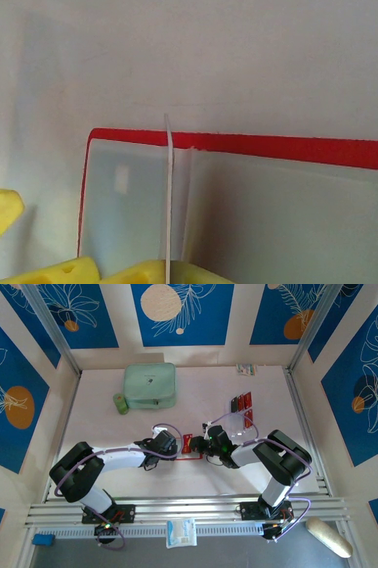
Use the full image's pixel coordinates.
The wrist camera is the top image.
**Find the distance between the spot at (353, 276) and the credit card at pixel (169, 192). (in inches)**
It comes to 2.2 inches.

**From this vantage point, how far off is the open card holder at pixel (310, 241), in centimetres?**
It's 10.0 centimetres away.

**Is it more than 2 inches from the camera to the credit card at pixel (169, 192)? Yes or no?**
yes

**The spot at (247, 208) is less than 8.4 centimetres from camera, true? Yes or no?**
no

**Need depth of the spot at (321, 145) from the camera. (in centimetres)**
About 10.3 centimetres from the camera.

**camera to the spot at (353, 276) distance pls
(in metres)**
The depth is 0.092 metres.

